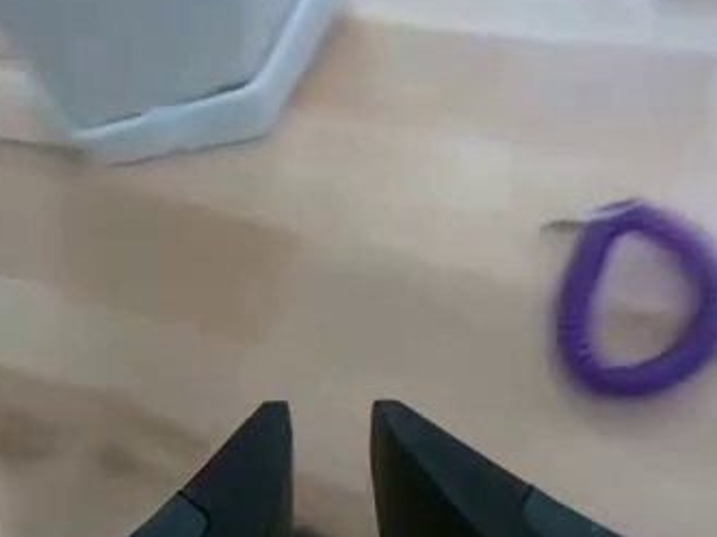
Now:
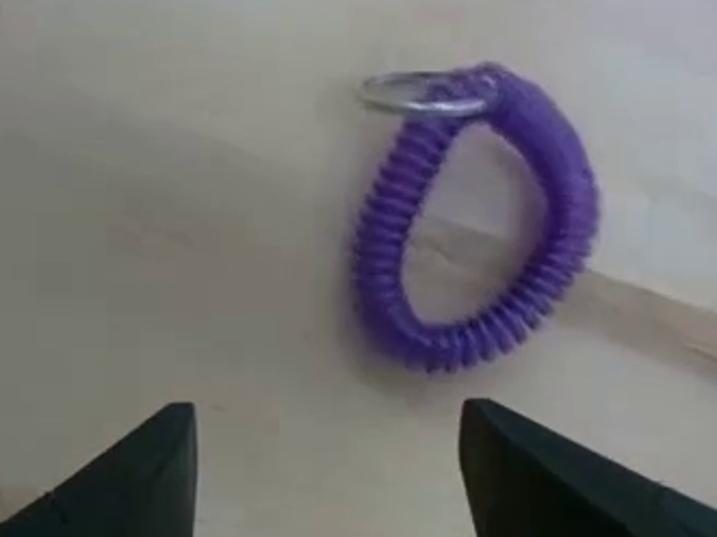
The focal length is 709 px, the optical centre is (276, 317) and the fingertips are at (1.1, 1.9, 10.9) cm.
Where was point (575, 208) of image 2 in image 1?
[716, 278]
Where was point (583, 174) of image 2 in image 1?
[716, 255]
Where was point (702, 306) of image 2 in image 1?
out of view
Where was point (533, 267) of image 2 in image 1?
[693, 324]
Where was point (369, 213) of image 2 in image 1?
[560, 294]
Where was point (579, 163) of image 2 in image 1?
[710, 248]
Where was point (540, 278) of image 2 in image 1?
[698, 329]
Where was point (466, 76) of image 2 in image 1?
[616, 203]
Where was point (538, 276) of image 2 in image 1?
[696, 328]
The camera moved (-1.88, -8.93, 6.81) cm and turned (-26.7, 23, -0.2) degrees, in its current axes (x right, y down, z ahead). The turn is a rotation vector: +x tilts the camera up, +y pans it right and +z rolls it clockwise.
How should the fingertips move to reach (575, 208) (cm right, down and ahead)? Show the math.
Match in image 1: (716, 278)
Lens distortion: small
Corrected for the turn = (716, 278) rotated by (26.7, -23, 0.2) degrees = (415, -57)
Parallax in y = -57 - 208 = -265 px
Pixels from centre = -57 - 317 = -374 px
Depth = (focal length * move down - pixels from centre * move ahead) / parallax = (709 * (-8.93) - (-374) * 6.81) / (-265) = (-6331.37 - (-2546.94)) / (-265) = -3784.43 / (-265) = 14.3 cm
Right of the camera = (x - centre x) * depth / focal length = (575 - 276) * 14.3 / 709 = 6.0 cm
Down from the camera = (y - centre y) * depth / focal length = (208 - 317) * 14.3 / 709 = -2.2 cm
Offset = (right, down, depth) - fingertips = (6.0, -2.2, 14.3) - (1.1, 1.9, 10.9) = (4.9, -4.1, 3.4) cm
Between the fingers? no
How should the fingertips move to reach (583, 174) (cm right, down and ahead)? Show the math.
Match in image 1: (716, 255)
Lens distortion: small
Corrected for the turn = (716, 255) rotated by (26.7, -23, 0.2) degrees = (419, -82)
Parallax in y = -82 - 174 = -256 px
Pixels from centre = -82 - 317 = -399 px
Depth = (focal length * move down - pixels from centre * move ahead) / parallax = (709 * (-8.93) - (-399) * 6.81) / (-256) = (-6331.37 - (-2717.19)) / (-256) = -3614.18 / (-256) = 14.1 cm
Right of the camera = (x - centre x) * depth / focal length = (583 - 276) * 14.1 / 709 = 6.1 cm
Down from the camera = (y - centre y) * depth / focal length = (174 - 317) * 14.1 / 709 = -2.8 cm
Offset = (right, down, depth) - fingertips = (6.1, -2.8, 14.1) - (1.1, 1.9, 10.9) = (5.0, -4.7, 3.2) cm
Between the fingers? no
